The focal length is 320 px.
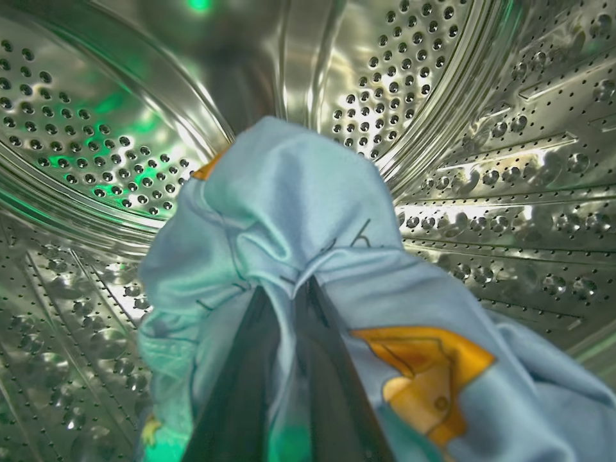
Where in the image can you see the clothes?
(284, 205)

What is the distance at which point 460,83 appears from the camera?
311mm

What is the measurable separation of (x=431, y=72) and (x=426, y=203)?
130 millimetres

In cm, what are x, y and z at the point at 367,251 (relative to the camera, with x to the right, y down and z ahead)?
(1.8, 0.6, 9.6)

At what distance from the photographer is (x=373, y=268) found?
9.6cm

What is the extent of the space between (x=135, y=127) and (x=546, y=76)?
1.193ft

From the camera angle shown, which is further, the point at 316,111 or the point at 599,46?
the point at 316,111

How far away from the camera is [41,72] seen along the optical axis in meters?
0.255

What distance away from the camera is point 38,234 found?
29.3 centimetres

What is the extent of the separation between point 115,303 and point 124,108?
0.606 feet

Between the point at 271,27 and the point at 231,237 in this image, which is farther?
the point at 271,27

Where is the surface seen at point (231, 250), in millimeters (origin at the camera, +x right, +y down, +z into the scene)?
(-21, 6, 87)

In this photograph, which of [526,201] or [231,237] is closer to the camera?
[231,237]

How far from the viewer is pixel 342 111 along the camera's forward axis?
1.074 feet

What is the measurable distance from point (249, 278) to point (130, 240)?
0.312 m

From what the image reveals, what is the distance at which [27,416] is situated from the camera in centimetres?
19.3

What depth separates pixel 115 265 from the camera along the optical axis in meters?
0.316

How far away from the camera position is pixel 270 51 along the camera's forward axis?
0.267m
